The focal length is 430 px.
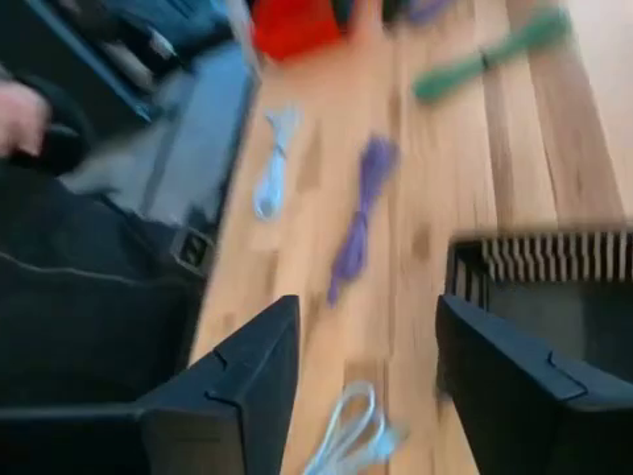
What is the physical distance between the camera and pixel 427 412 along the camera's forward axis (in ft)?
1.021

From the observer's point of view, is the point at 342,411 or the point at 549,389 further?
the point at 342,411

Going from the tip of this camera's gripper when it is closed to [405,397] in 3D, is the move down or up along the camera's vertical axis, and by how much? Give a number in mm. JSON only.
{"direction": "down", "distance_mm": 104}

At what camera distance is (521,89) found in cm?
39.5

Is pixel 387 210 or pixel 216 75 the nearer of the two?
pixel 387 210

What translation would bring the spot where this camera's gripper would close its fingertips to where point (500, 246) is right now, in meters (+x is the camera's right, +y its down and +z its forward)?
(0.114, -0.013, 0.185)

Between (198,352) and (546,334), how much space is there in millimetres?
337

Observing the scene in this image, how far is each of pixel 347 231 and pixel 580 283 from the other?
209 mm

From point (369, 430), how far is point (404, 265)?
13.8 cm

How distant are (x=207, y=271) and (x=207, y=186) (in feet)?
0.446

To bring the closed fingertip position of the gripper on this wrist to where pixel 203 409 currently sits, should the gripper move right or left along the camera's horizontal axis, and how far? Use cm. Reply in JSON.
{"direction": "left", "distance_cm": 3.0}

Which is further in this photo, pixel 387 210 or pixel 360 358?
pixel 387 210

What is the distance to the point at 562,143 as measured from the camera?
1.146 feet

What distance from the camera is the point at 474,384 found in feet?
0.271

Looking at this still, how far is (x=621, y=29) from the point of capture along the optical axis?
1.207 feet

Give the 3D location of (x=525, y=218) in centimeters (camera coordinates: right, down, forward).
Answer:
(17.0, -1.6, 33.8)

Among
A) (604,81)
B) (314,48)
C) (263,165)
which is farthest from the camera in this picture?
(314,48)

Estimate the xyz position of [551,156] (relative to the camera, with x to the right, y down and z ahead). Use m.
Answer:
(0.198, -0.068, 0.349)

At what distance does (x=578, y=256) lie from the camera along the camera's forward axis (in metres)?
0.277

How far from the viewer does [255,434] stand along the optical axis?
0.066m

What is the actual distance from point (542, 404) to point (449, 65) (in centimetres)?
46.6

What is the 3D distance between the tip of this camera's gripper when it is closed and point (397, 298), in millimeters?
265

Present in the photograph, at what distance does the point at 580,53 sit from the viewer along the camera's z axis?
37.8 centimetres

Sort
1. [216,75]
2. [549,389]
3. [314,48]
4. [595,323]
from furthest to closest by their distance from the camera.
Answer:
[216,75]
[314,48]
[595,323]
[549,389]

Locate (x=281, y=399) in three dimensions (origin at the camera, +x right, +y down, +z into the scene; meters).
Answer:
(-0.007, 0.031, 0.083)

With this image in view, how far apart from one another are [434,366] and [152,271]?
13.80 inches

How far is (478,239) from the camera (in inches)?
11.67
